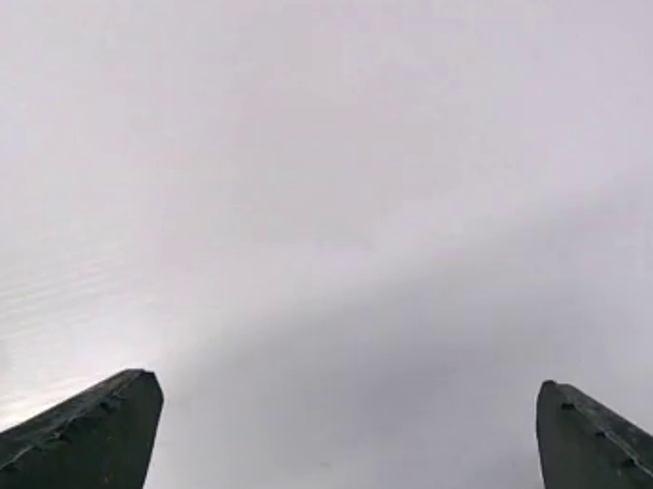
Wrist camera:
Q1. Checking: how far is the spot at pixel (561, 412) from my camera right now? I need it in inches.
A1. 4.9

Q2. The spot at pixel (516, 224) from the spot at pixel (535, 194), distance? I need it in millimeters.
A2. 21

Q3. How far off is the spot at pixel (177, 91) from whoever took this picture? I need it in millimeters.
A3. 379

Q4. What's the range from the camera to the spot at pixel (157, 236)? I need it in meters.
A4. 0.363

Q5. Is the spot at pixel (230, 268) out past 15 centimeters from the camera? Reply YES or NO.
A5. YES

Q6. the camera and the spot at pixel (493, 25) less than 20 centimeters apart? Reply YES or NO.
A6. NO

